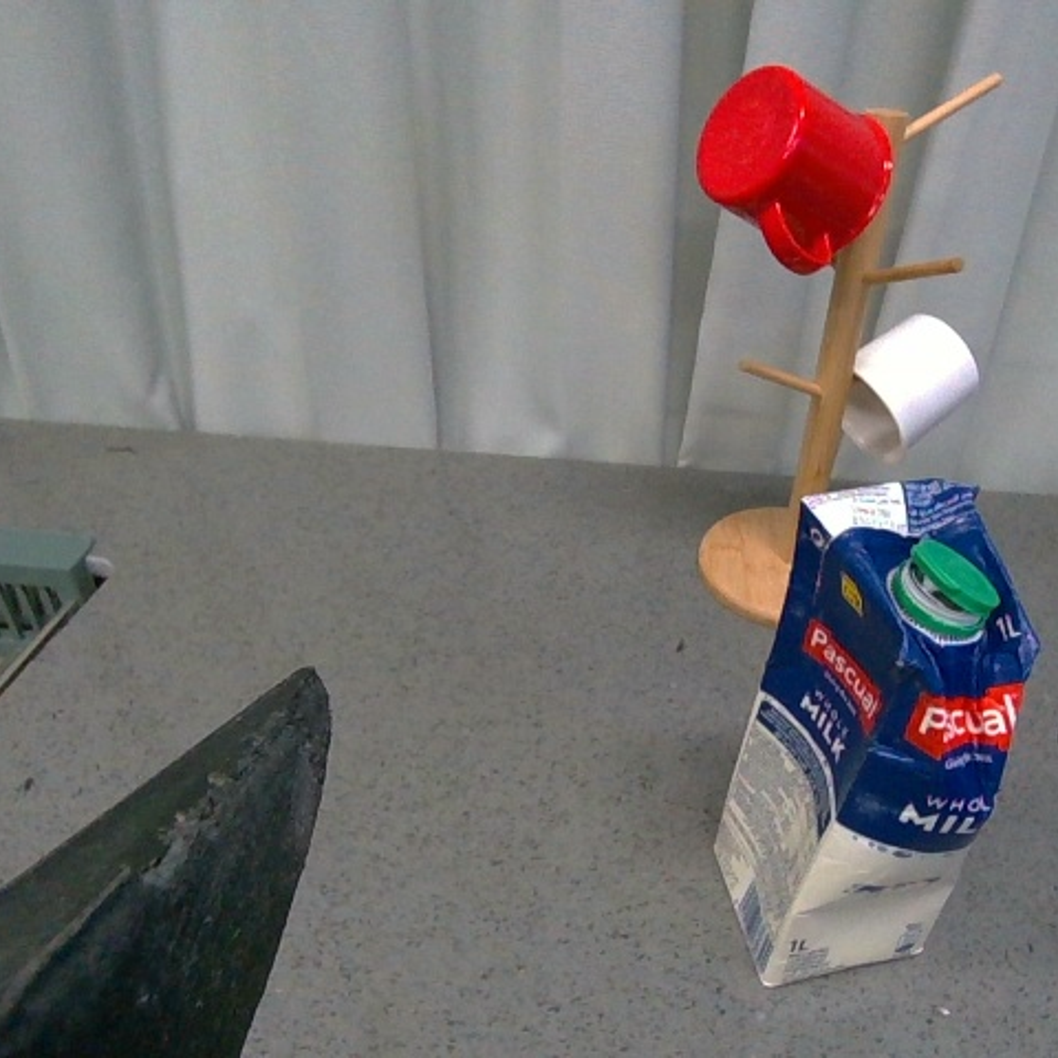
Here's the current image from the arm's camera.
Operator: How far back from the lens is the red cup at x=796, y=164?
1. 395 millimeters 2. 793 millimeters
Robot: 1. 395 millimeters
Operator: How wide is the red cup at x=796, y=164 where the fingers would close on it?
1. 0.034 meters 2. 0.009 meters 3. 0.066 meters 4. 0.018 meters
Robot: 3. 0.066 meters
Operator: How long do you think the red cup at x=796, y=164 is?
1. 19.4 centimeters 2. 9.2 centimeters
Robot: 2. 9.2 centimeters
